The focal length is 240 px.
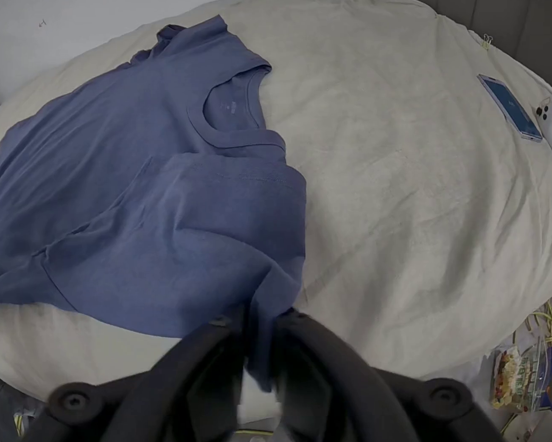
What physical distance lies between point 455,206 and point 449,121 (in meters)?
0.129

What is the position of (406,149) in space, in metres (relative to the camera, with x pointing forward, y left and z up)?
(0.209, -0.130, 0.068)

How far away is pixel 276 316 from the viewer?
0.091 meters

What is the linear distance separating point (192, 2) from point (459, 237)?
1.207 m

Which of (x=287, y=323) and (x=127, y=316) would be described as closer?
(x=287, y=323)

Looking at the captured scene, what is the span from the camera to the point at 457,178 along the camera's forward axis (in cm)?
18.8

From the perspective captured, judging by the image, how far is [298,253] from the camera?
0.518 ft

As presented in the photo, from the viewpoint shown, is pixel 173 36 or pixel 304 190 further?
pixel 173 36

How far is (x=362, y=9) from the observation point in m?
0.453

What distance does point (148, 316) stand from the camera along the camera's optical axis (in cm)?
15.1

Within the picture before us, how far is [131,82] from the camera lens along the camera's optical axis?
31.4 cm

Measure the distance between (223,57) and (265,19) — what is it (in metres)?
0.253

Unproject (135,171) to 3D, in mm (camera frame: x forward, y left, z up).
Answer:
(217, 144, 49)

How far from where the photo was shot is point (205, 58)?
322 millimetres

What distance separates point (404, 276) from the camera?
15.4cm

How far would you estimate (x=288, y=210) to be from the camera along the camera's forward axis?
0.167 m

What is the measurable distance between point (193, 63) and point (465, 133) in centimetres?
40.4

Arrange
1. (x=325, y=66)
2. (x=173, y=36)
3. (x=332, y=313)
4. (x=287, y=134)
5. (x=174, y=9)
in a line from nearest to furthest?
(x=332, y=313) < (x=287, y=134) < (x=325, y=66) < (x=173, y=36) < (x=174, y=9)

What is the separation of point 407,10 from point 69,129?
866 millimetres

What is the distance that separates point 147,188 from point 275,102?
17.1cm

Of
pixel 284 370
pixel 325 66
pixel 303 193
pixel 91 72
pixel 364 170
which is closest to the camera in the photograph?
pixel 284 370

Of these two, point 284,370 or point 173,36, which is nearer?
point 284,370

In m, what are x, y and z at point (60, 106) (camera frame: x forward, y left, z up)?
(0.314, 0.432, 0.220)
